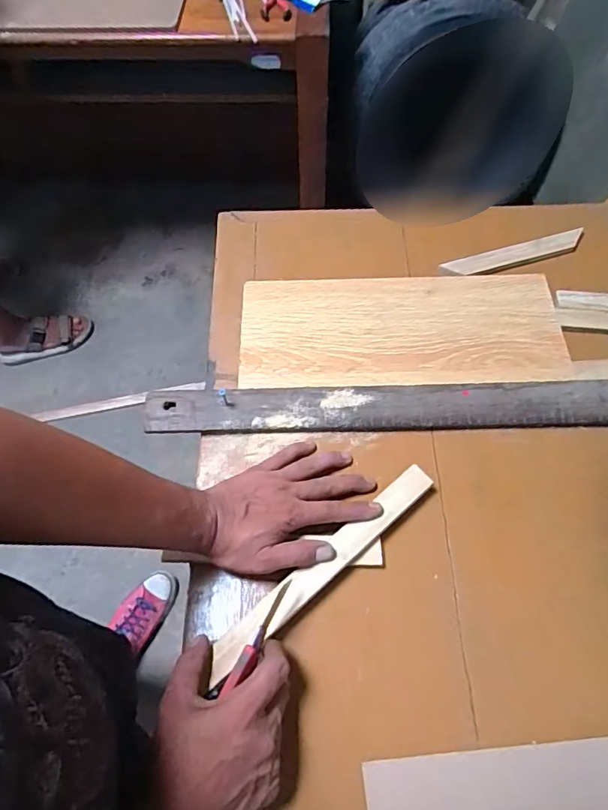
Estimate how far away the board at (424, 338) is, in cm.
60.9
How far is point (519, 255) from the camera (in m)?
0.661
